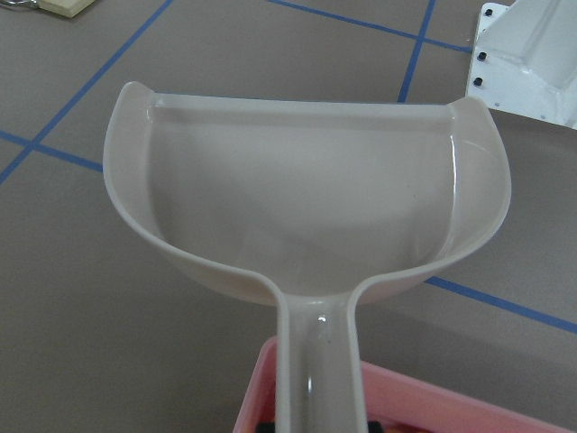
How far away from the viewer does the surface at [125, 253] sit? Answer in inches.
17.1
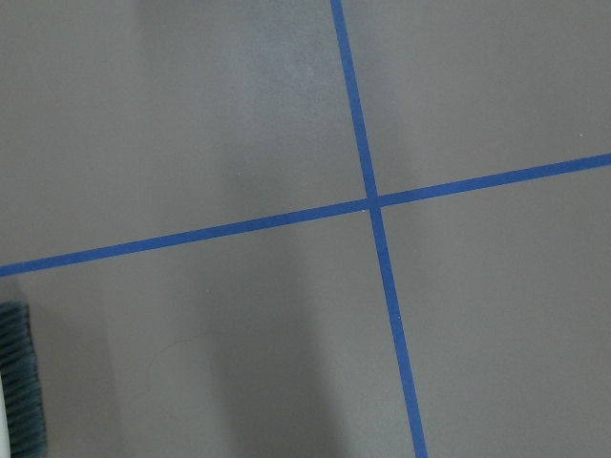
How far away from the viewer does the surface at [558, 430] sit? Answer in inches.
14.2
